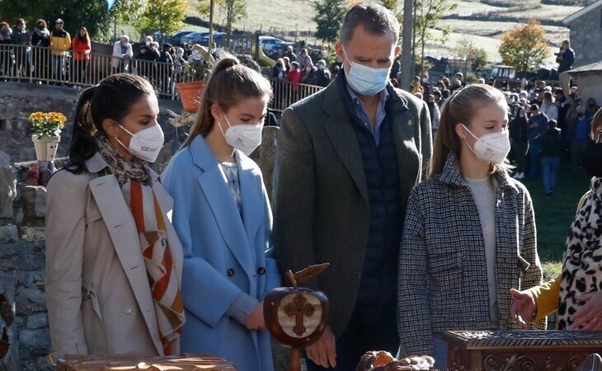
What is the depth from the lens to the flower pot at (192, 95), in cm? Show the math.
Edges: (192, 81), (192, 113)
True size across the line of sight ~ 25.1 cm
Size in pixels = 113 - 81 = 32 px
Focal length ~ 1130 px
Distance = focal length * true size / size in pixels = 1130 * 25.1 / 32 = 886.3 cm
